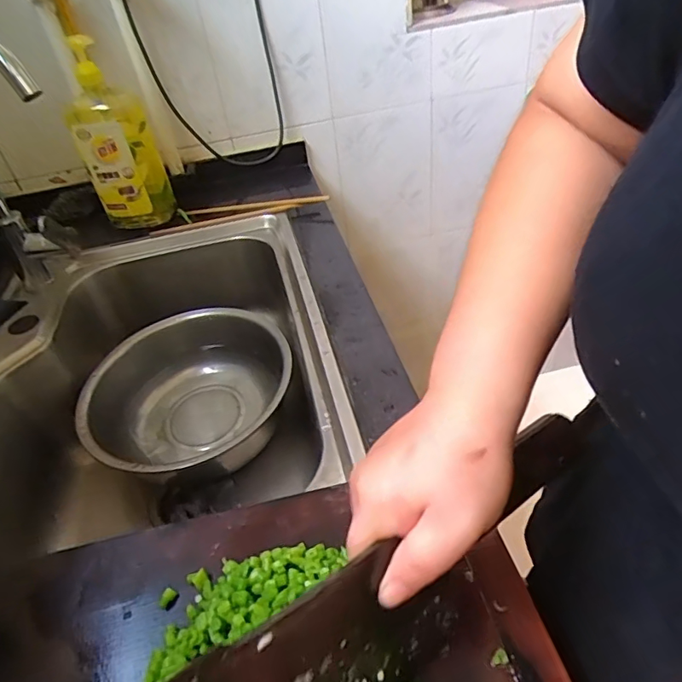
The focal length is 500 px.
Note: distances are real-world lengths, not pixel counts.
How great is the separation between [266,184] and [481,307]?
85.0 centimetres

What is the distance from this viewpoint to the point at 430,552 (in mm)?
224

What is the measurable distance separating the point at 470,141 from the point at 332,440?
2.773 feet

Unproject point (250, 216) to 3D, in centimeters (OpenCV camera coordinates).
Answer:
(-15.2, -20.9, 83.1)

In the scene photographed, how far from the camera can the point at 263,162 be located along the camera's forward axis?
997 millimetres

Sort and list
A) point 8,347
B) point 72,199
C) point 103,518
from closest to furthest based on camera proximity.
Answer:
point 8,347 → point 103,518 → point 72,199

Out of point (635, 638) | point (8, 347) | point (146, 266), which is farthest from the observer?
point (146, 266)

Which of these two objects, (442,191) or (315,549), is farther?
(442,191)

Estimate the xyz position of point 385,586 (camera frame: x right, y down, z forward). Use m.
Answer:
(0.021, 0.117, 0.237)

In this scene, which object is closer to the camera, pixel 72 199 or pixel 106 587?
pixel 106 587

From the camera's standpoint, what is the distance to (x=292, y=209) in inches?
32.66

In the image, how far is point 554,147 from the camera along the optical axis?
28.0 centimetres

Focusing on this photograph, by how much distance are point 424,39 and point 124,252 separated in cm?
66.6

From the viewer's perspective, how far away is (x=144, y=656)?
1.010ft

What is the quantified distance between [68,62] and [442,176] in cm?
72.1

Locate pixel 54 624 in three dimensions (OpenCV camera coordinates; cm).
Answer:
(-18.8, 18.6, 32.7)

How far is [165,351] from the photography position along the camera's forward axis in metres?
0.780

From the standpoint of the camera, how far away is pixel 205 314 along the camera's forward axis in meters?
0.777

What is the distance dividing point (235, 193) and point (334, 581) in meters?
0.916

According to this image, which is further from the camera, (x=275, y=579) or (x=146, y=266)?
(x=146, y=266)

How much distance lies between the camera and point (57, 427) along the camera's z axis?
67.1cm

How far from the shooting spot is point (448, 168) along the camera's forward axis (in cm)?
108.4

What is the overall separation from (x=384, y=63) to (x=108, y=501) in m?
0.883
